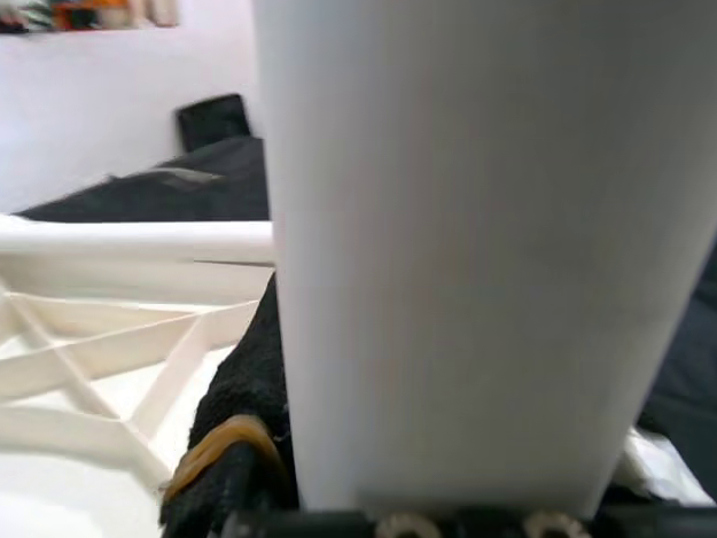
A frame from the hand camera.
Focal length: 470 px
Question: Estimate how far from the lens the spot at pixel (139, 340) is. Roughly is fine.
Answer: ~0.29 m.

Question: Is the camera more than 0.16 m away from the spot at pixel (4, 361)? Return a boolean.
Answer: True

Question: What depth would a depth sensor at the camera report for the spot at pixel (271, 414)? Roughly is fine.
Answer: ~0.07 m.

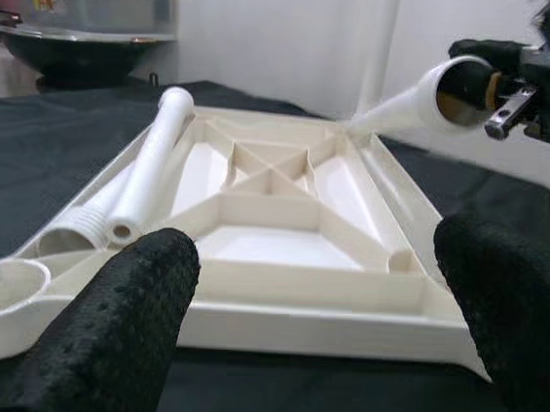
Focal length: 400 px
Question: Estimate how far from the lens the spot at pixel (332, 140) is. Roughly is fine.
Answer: ~0.56 m.

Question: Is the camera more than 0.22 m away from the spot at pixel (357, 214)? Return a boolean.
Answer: True

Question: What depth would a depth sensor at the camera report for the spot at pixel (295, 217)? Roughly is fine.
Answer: ~0.36 m.

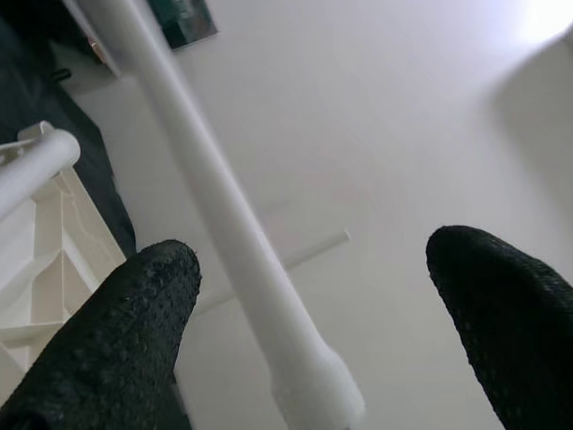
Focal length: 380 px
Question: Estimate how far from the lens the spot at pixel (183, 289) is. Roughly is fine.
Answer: ~0.09 m.

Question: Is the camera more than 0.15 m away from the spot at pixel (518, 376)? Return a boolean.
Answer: False

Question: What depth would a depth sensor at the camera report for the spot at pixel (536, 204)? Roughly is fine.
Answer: ~0.86 m.

